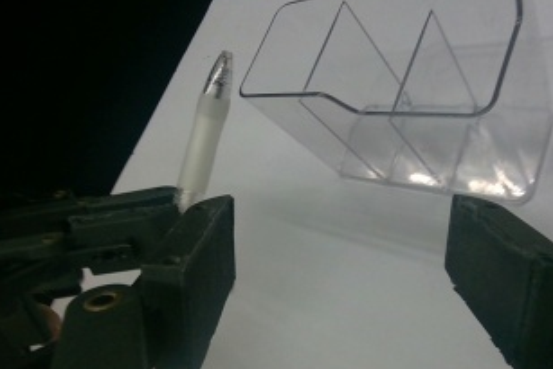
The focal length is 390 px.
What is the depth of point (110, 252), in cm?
15.1
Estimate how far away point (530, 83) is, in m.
0.16
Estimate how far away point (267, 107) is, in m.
0.20
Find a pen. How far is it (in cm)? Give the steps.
Location: (204, 132)
Edge pixels: (192, 128), (220, 135)
Apparent size = √((220 − 192)² + (135 − 128)²) = 29 px
Real size ≈ 1.0 cm
Depth = focal length × real size / apparent size = 390 × 1.0 / 29 = 13.4 cm
